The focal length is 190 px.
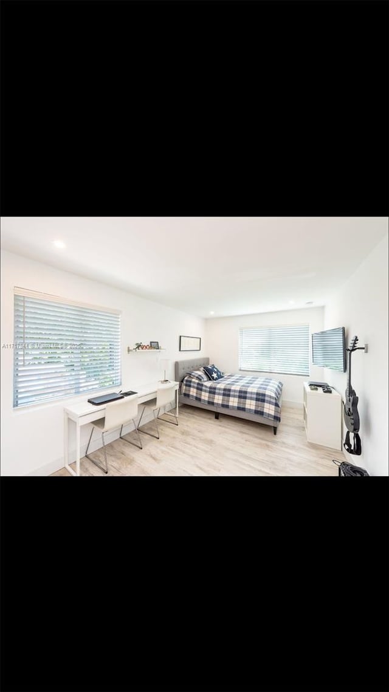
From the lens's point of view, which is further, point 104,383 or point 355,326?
point 104,383

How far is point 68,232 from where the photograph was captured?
53.5 inches

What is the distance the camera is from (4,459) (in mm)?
1703

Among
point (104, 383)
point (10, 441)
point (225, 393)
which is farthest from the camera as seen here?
point (225, 393)

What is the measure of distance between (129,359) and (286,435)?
2.68 meters

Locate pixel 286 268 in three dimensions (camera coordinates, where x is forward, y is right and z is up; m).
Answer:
(2.04, 0.99, 0.83)

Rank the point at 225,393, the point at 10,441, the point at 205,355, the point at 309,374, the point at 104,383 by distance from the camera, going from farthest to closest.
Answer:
the point at 205,355 → the point at 309,374 → the point at 225,393 → the point at 104,383 → the point at 10,441

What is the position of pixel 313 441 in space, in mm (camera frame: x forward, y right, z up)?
(2615, 1643, -1313)

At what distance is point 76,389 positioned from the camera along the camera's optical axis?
2.33 meters

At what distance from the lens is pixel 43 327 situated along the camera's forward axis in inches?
77.9

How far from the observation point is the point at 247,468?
2.11m

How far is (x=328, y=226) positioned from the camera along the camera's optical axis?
131 cm

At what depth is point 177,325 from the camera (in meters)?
4.22

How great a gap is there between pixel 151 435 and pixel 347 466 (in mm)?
2335

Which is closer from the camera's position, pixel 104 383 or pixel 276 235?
pixel 276 235

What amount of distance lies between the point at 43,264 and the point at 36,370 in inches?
42.5

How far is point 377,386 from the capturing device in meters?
1.52

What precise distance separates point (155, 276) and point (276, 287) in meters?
1.70

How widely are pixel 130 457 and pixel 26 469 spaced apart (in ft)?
3.20

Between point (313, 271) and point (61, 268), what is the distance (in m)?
2.78

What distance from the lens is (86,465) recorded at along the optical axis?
2125 millimetres

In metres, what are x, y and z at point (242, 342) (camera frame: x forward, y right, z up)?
(4.95, 1.24, 0.09)
